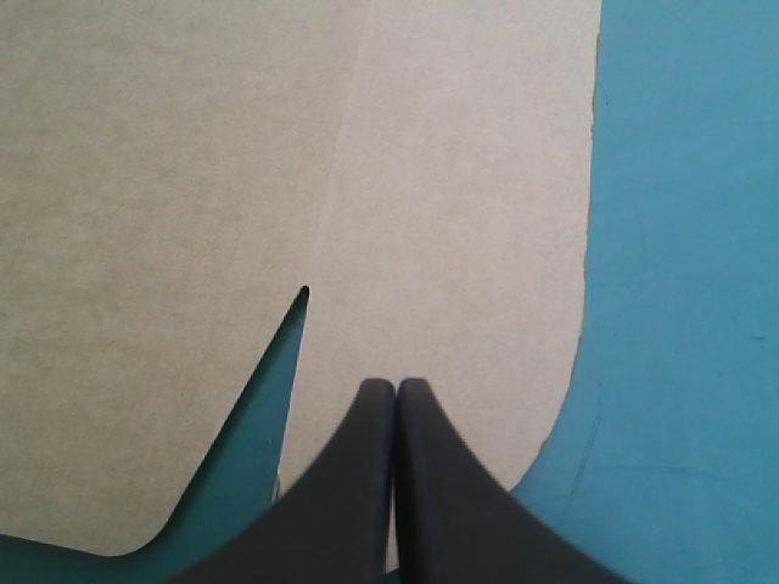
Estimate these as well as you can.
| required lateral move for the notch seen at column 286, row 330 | left |
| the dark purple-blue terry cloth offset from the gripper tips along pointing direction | dark purple-blue terry cloth not visible |
